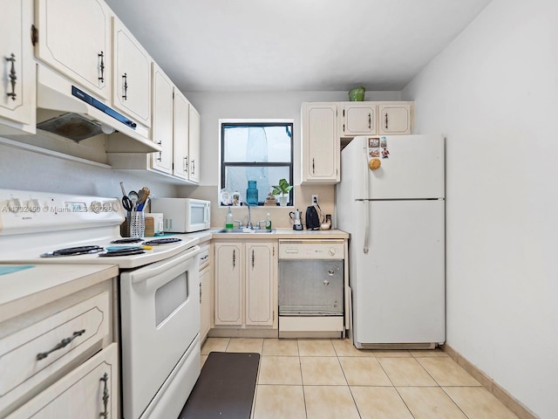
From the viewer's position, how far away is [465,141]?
1.94 metres

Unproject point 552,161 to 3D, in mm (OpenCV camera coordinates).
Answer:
(1360, -236, 1316)

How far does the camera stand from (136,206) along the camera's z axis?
6.26ft

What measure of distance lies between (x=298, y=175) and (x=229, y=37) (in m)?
1.52

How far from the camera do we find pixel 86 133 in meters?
1.44

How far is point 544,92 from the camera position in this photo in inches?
53.5

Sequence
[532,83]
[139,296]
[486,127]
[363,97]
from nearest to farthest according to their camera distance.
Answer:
1. [139,296]
2. [532,83]
3. [486,127]
4. [363,97]

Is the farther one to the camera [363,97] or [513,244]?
[363,97]

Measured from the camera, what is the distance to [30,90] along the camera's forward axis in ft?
3.17

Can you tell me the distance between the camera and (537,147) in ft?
4.57

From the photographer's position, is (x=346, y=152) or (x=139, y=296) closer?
(x=139, y=296)

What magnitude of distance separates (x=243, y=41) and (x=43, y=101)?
159 centimetres

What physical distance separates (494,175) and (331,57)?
1.60 metres

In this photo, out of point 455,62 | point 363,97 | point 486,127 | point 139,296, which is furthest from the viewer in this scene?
point 363,97

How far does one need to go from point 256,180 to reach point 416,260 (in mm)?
1926

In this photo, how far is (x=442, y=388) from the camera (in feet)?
5.61

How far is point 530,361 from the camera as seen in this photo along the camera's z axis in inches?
55.9

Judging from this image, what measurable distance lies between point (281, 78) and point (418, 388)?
9.36ft

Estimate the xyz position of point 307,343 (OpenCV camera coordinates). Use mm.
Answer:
(247, 1169, 2311)

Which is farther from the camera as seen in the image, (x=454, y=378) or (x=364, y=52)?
(x=364, y=52)

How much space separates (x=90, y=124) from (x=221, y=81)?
1766 millimetres

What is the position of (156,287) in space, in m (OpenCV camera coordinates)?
(-0.52, 0.33, 1.12)

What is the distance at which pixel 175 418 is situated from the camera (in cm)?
135
